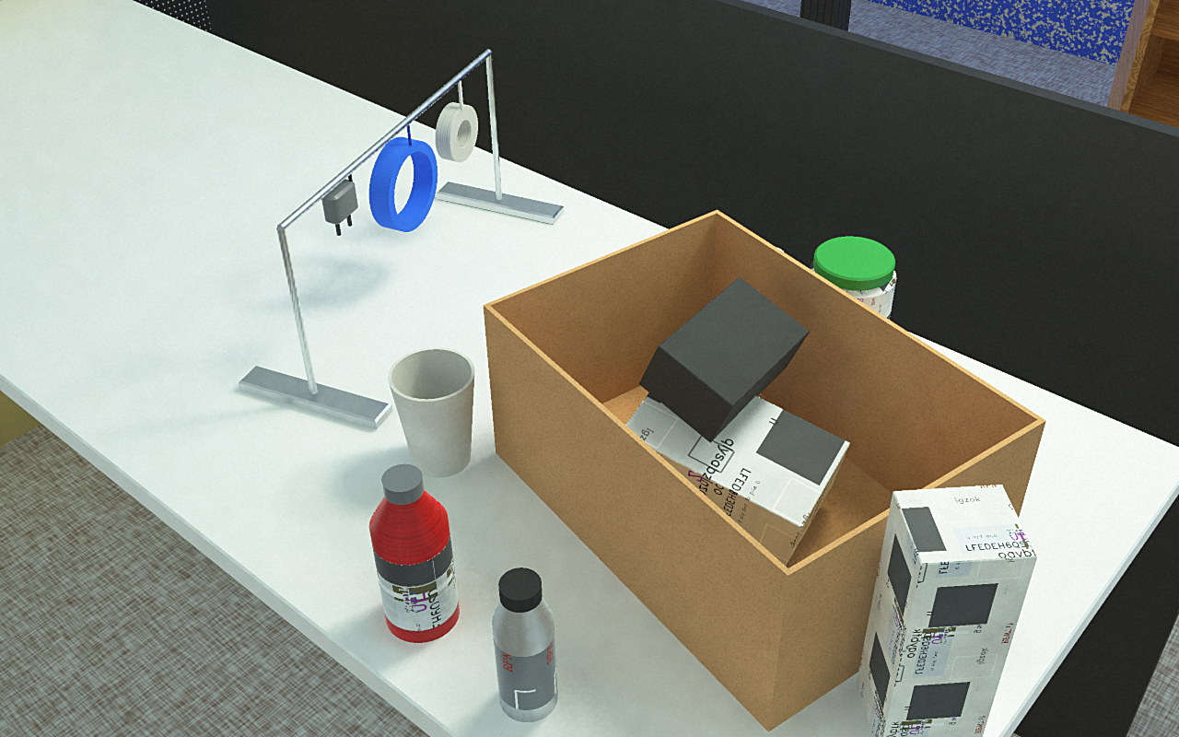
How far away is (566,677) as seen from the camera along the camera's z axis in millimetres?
944

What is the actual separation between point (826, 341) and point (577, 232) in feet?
1.468

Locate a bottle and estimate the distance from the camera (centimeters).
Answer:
(524, 648), 86.0 centimeters

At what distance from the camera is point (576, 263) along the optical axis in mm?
1399

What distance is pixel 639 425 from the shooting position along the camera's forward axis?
3.330 feet

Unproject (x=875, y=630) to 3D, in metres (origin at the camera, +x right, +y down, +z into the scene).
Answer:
(0.204, 0.187, 0.873)

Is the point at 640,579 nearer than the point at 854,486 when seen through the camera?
Yes

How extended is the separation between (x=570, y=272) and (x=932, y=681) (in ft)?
1.512

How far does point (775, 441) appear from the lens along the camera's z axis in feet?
3.329

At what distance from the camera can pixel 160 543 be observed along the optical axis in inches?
86.16

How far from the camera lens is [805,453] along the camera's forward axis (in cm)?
100.9

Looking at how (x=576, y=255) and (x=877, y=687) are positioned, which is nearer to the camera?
(x=877, y=687)

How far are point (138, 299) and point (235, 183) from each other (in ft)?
0.852

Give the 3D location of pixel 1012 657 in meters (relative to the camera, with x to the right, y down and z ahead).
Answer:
(0.330, 0.225, 0.952)

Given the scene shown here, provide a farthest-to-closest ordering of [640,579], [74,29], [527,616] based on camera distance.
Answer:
1. [74,29]
2. [640,579]
3. [527,616]

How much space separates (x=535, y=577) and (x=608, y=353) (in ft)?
1.156

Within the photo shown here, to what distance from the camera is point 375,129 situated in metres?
1.665

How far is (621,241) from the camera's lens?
56.39 inches
